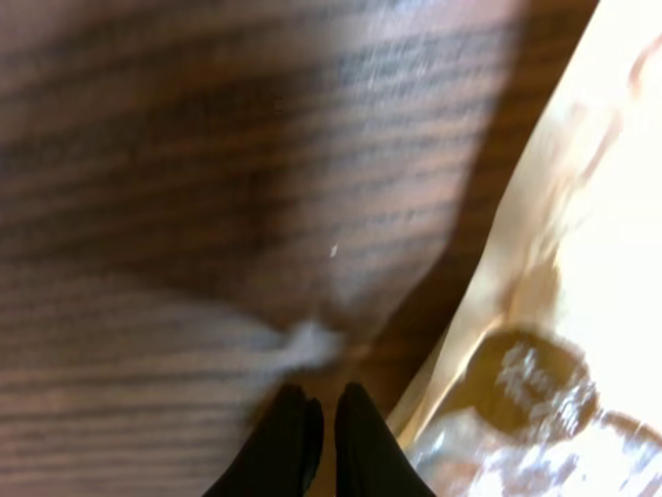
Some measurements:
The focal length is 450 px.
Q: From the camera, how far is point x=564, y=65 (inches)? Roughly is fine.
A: 4 in
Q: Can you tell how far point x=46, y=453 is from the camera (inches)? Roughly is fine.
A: 5 in
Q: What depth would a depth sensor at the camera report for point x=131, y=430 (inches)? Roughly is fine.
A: 5 in
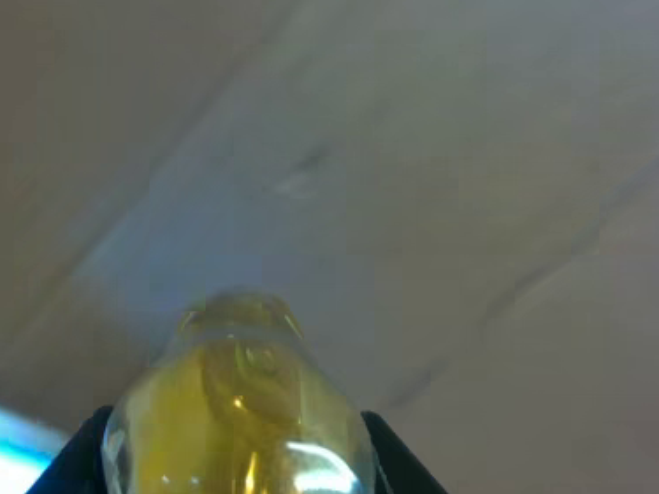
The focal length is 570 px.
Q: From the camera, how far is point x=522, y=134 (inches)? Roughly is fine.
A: 9 in
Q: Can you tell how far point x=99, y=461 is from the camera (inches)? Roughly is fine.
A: 3 in
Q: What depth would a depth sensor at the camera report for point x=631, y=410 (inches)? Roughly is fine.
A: 10 in
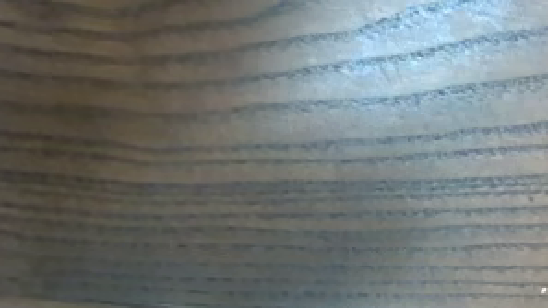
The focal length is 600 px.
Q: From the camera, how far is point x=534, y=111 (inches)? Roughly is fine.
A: 7 in
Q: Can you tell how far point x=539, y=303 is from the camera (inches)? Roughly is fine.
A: 8 in
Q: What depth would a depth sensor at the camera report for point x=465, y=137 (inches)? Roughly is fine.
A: 7 in
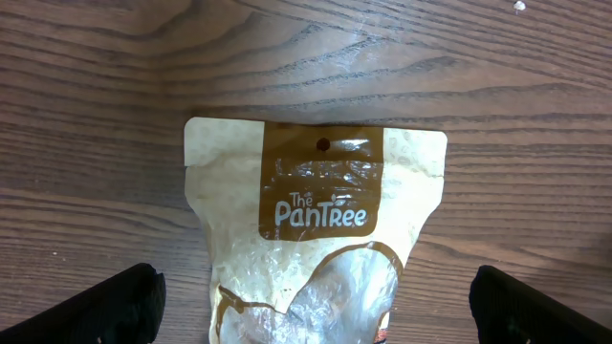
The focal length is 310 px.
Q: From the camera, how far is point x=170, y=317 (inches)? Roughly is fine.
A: 9 in
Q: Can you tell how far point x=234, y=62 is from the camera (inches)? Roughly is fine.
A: 7 in
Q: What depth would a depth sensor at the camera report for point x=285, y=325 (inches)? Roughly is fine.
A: 8 in
